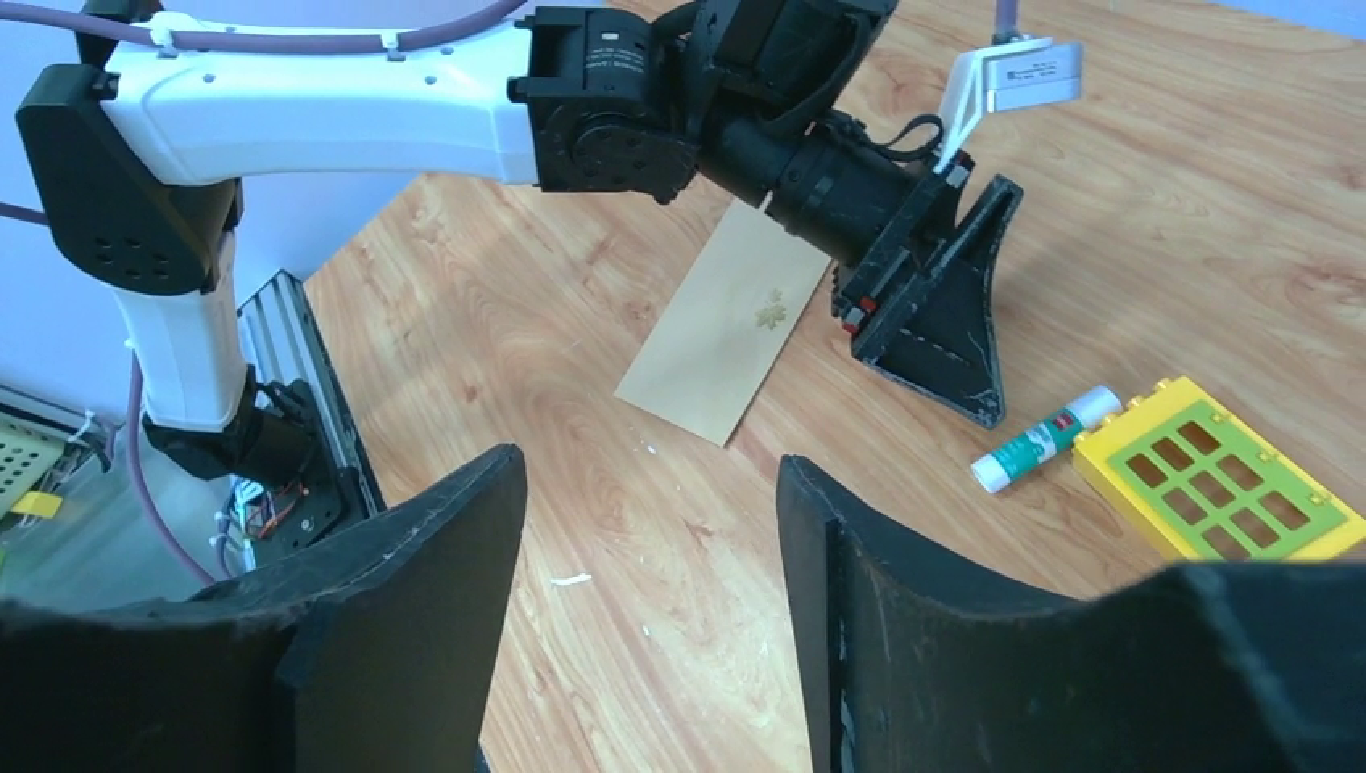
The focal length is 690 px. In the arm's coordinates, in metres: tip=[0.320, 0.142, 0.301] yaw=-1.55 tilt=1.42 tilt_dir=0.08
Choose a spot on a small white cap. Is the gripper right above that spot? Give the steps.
Small white cap: at (988, 474)
Spot straight below the gripper: (872, 660)
Gap right in the image ~ 0.079 m
Gap up in the image ~ 0.088 m
Image right, in the arm's axes = (cos(yaw), sin(yaw)) = (cos(-1.55), sin(-1.55)) = (0.021, -1.000)
Image up, in the arm's axes = (-sin(yaw), cos(yaw)) = (1.000, 0.021)
Move = gap right * image right + gap up * image up = 0.079 * (0.021, -1.000) + 0.088 * (1.000, 0.021) = (0.090, -0.077) m
Goal = tip + move = (0.320, 0.142) + (0.090, -0.077) = (0.410, 0.065) m
Length of the move = sqrt(0.090**2 + (-0.077)**2) = 0.118 m
Lined up (within 0.02 m)? 0.118 >= 0.02, so no
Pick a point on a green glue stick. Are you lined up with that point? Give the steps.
Green glue stick: at (1051, 435)
Spot straight below the gripper: (872, 660)
Gap right in the image ~ 0.114 m
Gap up in the image ~ 0.104 m
Image right, in the arm's axes = (cos(yaw), sin(yaw)) = (cos(-1.55), sin(-1.55)) = (0.021, -1.000)
Image up, in the arm's axes = (-sin(yaw), cos(yaw)) = (1.000, 0.021)
Move = gap right * image right + gap up * image up = 0.114 * (0.021, -1.000) + 0.104 * (1.000, 0.021) = (0.106, -0.112) m
Goal = tip + move = (0.320, 0.142) + (0.106, -0.112) = (0.426, 0.030) m
Length of the move = sqrt(0.106**2 + (-0.112)**2) = 0.154 m
Lined up (within 0.02 m)? 0.154 >= 0.02, so no
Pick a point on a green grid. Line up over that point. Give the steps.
Green grid: at (1283, 482)
Spot straight below the gripper: (872, 660)
Gap right in the image ~ 0.197 m
Gap up in the image ~ 0.058 m
Image right, in the arm's axes = (cos(yaw), sin(yaw)) = (cos(-1.55), sin(-1.55)) = (0.021, -1.000)
Image up, in the arm's axes = (-sin(yaw), cos(yaw)) = (1.000, 0.021)
Move = gap right * image right + gap up * image up = 0.197 * (0.021, -1.000) + 0.058 * (1.000, 0.021) = (0.062, -0.196) m
Goal = tip + move = (0.320, 0.142) + (0.062, -0.196) = (0.382, -0.054) m
Length of the move = sqrt(0.062**2 + (-0.196)**2) = 0.206 m
Lined up to begin with (within 0.02 m)? 0.206 >= 0.02, so no
